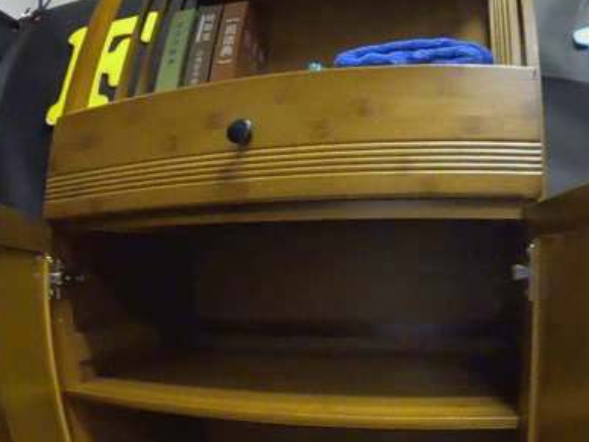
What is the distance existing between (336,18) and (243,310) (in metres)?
0.23

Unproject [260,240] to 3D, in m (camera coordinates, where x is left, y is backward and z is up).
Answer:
(0.022, -0.309, -0.013)

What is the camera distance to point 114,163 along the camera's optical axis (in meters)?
0.17

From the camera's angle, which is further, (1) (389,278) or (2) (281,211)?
(1) (389,278)

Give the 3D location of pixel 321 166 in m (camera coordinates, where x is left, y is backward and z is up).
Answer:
(-0.008, -0.155, 0.020)

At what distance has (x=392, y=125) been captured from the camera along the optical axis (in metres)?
0.15

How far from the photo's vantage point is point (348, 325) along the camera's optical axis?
0.939 ft

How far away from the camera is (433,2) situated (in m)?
0.30

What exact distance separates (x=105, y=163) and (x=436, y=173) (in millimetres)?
119

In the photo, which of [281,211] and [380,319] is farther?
[380,319]

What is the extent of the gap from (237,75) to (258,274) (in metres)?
0.14

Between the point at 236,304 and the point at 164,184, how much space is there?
15.8 cm

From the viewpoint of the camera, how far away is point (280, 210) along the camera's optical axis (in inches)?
6.33

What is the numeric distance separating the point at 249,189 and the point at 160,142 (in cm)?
4.2

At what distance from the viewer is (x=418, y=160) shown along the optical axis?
148mm

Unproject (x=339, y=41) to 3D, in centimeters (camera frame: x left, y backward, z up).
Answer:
(-2.2, -31.2, 13.8)

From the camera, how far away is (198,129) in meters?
0.17

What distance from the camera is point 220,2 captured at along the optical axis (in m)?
0.31

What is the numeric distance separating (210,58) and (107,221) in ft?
0.44

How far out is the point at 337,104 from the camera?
157 millimetres
